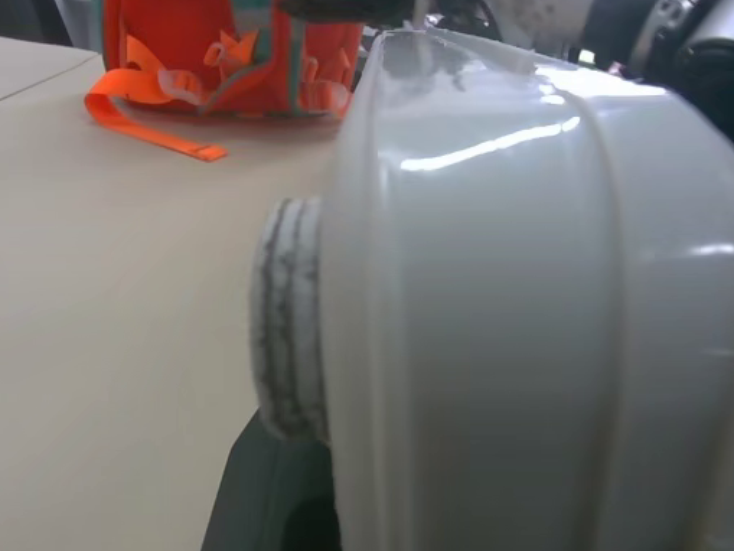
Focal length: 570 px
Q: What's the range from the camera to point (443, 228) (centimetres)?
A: It's 5.5 cm away.
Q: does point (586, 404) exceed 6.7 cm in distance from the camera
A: no
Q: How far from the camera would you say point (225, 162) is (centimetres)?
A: Point (225, 162) sits about 41.6 cm away.
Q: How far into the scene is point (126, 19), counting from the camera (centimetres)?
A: Roughly 40.0 cm.
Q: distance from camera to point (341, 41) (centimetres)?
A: Somewhere near 43.4 cm.
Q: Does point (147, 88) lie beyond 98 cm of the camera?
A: no
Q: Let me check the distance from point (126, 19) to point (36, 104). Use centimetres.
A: Just about 10.6 cm.
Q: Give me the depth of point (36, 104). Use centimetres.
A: It's roughly 44.1 cm from the lens.
